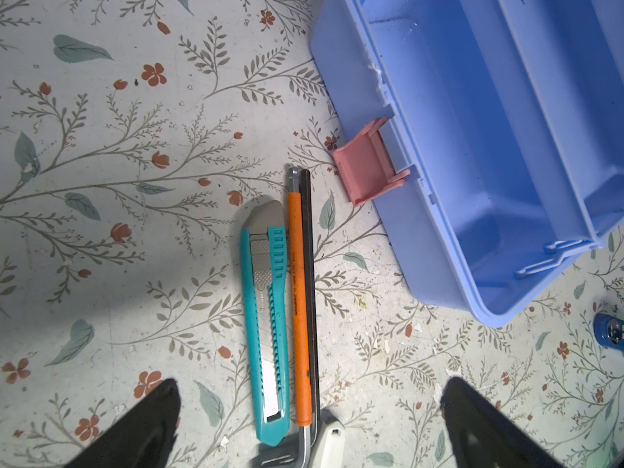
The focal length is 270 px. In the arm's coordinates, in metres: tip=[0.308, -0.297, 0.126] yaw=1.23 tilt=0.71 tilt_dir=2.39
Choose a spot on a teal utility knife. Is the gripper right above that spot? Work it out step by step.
Teal utility knife: at (266, 316)
Where the gripper would land: (261, 343)
Error right in the picture ≈ 0.003 m
Error up in the picture ≈ 0.017 m
Picture right, in the arm's axes = (cos(yaw), sin(yaw)) = (cos(1.23), sin(1.23)) = (0.334, 0.942)
Picture up, in the arm's axes = (-sin(yaw), cos(yaw)) = (-0.942, 0.334)
Move = error right × picture right + error up × picture up = 0.003 × (0.334, 0.942) + 0.017 × (-0.942, 0.334) = (-0.015, 0.009) m
Target = tip + move = (0.308, -0.297) + (-0.015, 0.009) = (0.293, -0.288) m
Length of the move = √((-0.015)² + 0.009²) = 0.017 m
Lined up (within 0.02 m)? 0.017 < 0.02, so yes
